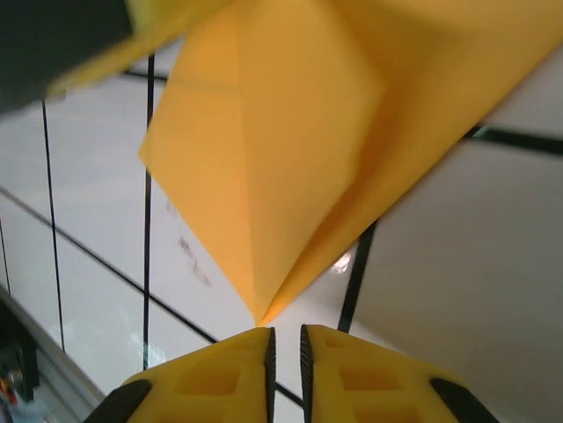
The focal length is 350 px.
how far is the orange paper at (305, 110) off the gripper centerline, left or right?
0.5cm to the right.
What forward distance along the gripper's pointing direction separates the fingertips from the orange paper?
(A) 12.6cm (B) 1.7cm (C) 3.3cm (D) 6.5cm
(C) 3.3cm
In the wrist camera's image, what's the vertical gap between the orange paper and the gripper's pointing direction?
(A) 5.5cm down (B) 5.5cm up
(B) 5.5cm up
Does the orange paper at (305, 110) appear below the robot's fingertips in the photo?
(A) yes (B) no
(B) no
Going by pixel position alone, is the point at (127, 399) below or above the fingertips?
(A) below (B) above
(A) below
